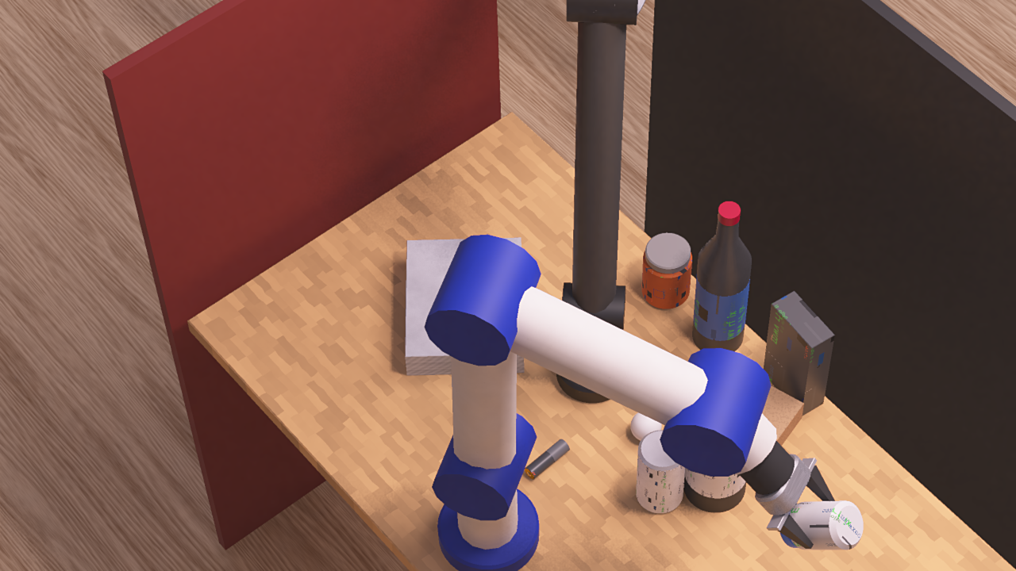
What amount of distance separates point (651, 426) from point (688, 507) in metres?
0.13

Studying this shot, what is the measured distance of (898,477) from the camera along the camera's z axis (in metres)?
3.23

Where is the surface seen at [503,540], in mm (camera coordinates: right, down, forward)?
(-6, 349, 3127)

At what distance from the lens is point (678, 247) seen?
334.4 cm

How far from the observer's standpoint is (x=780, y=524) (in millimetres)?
2815

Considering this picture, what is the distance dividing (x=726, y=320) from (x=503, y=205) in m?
0.44

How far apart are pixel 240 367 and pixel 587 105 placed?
2.423 feet

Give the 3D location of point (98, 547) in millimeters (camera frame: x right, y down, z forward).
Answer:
(-722, 463, 4035)

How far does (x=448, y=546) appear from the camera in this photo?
3.14m

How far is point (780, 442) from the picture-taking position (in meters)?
3.24

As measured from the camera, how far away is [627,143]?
4.55 meters

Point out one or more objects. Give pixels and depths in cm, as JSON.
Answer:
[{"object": "jar", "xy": [828, 524], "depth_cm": 282.2}, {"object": "ball", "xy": [643, 426], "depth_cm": 323.8}]

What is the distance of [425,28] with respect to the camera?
11.194ft

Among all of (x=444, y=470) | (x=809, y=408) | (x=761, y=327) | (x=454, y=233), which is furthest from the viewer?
(x=761, y=327)

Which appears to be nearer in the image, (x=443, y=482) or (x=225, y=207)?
(x=443, y=482)

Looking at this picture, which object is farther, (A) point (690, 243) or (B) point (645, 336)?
(A) point (690, 243)

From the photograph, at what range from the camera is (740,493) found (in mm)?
3185

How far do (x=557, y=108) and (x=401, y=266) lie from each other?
1.22m
